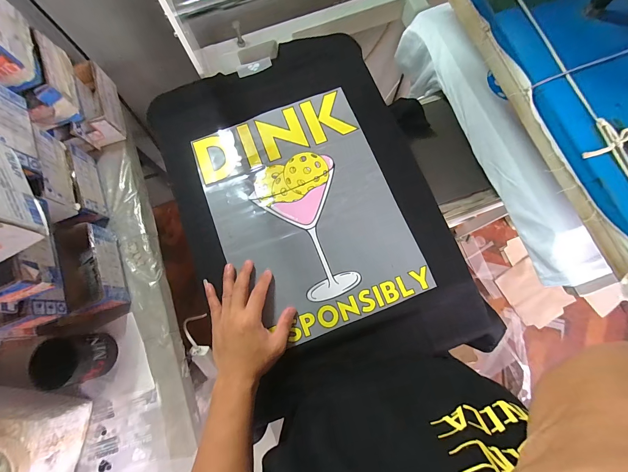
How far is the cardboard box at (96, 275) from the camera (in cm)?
56.7
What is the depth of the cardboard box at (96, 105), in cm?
65.0
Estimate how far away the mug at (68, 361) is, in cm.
51.1
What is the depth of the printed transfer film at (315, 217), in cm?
48.9
